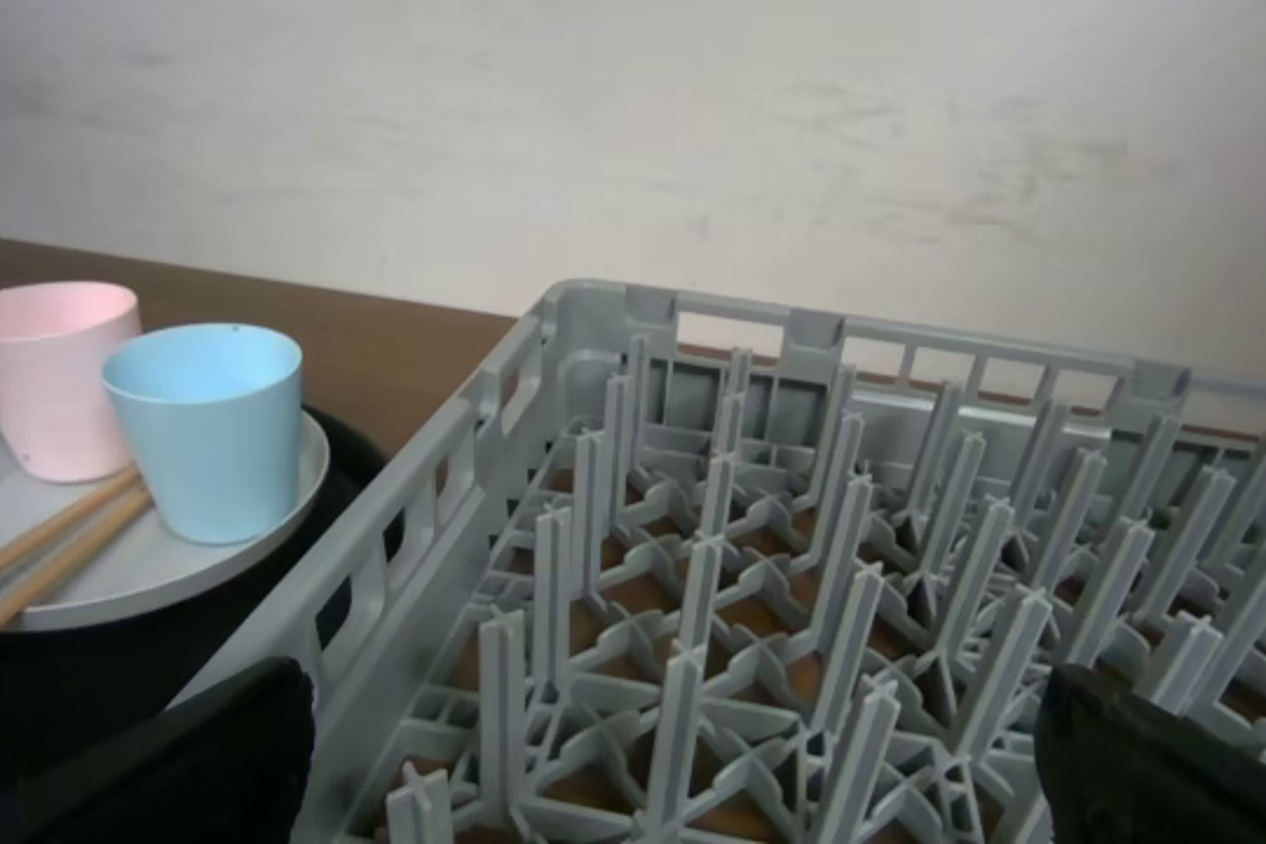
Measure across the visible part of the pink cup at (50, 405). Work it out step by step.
Physical span ≈ 10.1 cm
Edges: (31, 287), (63, 481)
Span in pixels = √((63 − 31)² + (481 − 287)²) = 197 px
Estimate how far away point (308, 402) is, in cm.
49.4
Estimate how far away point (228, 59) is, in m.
0.59
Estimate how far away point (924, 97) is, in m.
0.53
